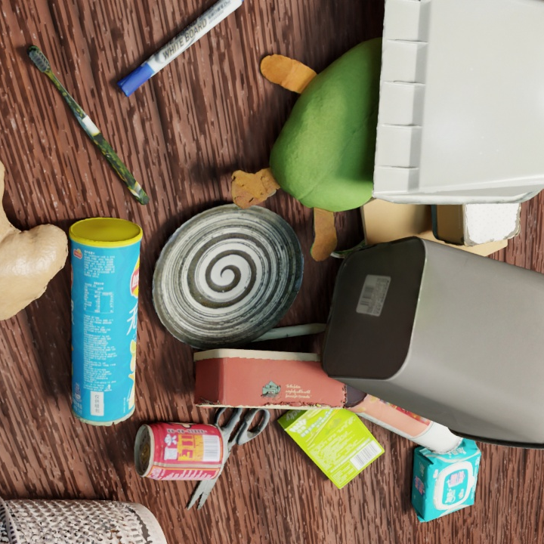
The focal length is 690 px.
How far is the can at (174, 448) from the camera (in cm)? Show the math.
Edges: (134, 449), (225, 450)
Actual span across the line of sight ≈ 10.8 cm
Span in the image = √((225 - 134)² + (450 - 449)²) = 91 px
Distance from the camera = focal length × actual span / span in the image = 690 × 10.8 / 91 = 81.9 cm
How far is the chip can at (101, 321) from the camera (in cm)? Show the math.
Edges: (105, 217), (105, 425)
Actual span across the line of sight ≈ 21.5 cm
Span in the image = 425 - 217 = 208 px
Distance from the camera = focal length × actual span / span in the image = 690 × 21.5 / 208 = 71.3 cm
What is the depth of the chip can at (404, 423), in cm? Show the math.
Edges: (345, 390), (459, 445)
Actual span across the line of sight ≈ 16.6 cm
Span in the image = √((459 - 345)² + (445 - 390)²) = 127 px
Distance from the camera = focal length × actual span / span in the image = 690 × 16.6 / 127 = 90.2 cm
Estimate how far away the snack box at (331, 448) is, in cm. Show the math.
Edges: (288, 410), (352, 479)
Actual span across the line of sight ≈ 12.7 cm
Span in the image = √((352 - 288)² + (479 - 410)²) = 94 px
Distance from the camera = focal length × actual span / span in the image = 690 × 12.7 / 94 = 93.2 cm
